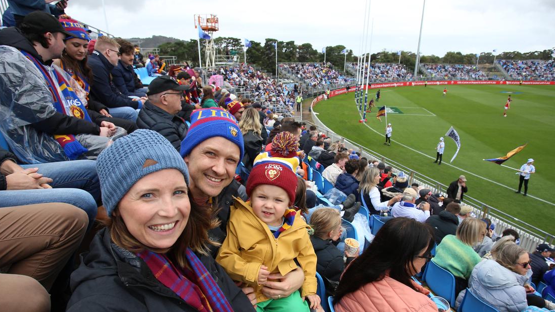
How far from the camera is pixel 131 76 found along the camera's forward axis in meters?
6.56

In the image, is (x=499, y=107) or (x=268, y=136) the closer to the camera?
(x=268, y=136)

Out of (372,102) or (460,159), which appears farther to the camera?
(372,102)

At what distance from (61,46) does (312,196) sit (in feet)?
11.7

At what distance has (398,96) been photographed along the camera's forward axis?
141 ft

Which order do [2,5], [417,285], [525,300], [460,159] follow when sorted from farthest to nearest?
1. [460,159]
2. [2,5]
3. [525,300]
4. [417,285]

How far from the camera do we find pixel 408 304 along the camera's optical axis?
206 centimetres

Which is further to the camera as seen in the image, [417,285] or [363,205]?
[363,205]

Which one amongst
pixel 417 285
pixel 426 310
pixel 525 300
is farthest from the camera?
pixel 525 300

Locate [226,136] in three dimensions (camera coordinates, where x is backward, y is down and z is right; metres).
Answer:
(-2.17, -0.14, -0.38)

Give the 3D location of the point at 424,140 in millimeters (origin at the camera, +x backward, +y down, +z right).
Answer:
(-22259, -1251, 11645)

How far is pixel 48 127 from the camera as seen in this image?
264 centimetres

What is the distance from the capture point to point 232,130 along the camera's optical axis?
222cm

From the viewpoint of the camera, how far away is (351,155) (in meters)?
11.1

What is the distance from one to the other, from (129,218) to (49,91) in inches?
79.5

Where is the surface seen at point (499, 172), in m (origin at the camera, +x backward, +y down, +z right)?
(-16.62, 0.98, 13.30)

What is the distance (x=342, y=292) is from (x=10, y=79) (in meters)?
3.25

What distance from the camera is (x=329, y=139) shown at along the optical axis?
14476 mm

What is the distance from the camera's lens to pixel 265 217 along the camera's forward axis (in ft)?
7.94

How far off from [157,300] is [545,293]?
6.72 m

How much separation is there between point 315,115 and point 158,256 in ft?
91.7

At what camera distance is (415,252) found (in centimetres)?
230

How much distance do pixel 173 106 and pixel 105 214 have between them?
1778mm
